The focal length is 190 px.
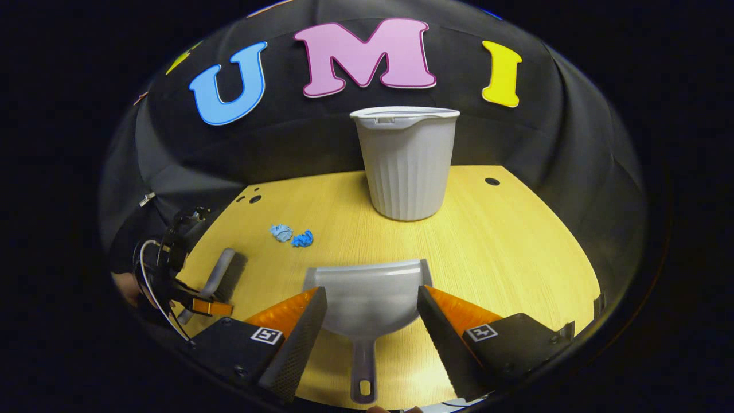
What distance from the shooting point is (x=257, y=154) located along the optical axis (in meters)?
0.525

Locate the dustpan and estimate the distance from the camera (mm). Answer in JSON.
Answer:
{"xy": [367, 295], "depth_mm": 249}

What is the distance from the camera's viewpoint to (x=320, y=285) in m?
0.270

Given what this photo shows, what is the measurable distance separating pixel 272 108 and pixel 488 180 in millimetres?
685

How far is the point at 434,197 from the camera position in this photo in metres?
0.347

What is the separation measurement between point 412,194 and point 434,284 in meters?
0.185

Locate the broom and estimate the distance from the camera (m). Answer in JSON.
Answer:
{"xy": [221, 275], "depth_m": 0.256}

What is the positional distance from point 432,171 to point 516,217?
0.847 ft

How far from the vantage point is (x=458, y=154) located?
0.516 m

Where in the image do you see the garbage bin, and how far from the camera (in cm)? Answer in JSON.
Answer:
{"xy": [406, 163], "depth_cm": 29.0}

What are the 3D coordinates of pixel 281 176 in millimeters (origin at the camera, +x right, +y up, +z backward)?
(-320, 142, -611)

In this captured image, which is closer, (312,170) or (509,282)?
(509,282)

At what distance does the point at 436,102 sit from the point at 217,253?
76.1cm

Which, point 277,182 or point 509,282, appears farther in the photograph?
point 277,182

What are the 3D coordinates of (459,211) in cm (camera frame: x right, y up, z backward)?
(20.8, -0.1, -38.2)

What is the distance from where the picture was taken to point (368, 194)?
0.495 metres

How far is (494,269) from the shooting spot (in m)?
0.243

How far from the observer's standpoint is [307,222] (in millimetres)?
428

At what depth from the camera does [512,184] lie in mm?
430
